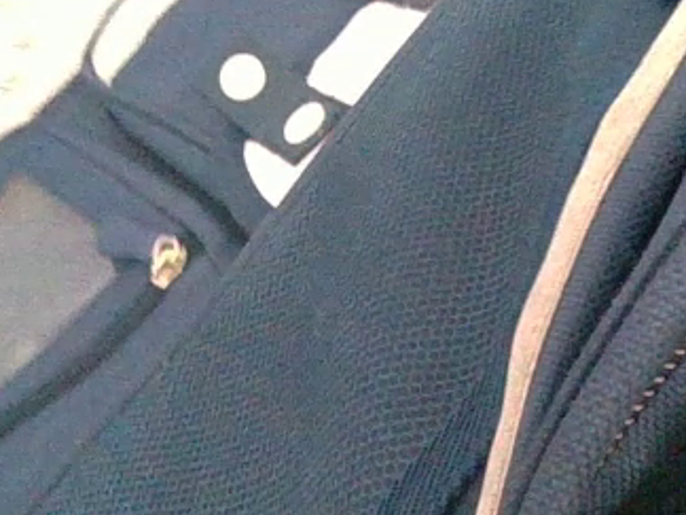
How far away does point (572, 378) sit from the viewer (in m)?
0.07

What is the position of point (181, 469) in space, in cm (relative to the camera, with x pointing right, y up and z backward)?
(-2.4, -3.2, -12.9)

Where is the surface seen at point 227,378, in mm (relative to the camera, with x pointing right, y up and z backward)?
(-18, -19, -134)

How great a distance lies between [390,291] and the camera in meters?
0.12

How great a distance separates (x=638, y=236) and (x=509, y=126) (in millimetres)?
52

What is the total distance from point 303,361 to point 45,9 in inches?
14.39

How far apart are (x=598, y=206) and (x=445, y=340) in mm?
40

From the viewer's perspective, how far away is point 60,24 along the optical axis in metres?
0.44

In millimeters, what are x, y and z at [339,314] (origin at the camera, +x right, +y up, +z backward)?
(0, -9, -125)

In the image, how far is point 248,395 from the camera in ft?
0.43

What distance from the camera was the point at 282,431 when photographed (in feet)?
0.41

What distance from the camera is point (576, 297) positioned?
7.5 cm

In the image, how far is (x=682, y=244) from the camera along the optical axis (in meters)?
0.07

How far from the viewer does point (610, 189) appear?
7.7 centimetres

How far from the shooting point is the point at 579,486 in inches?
2.61
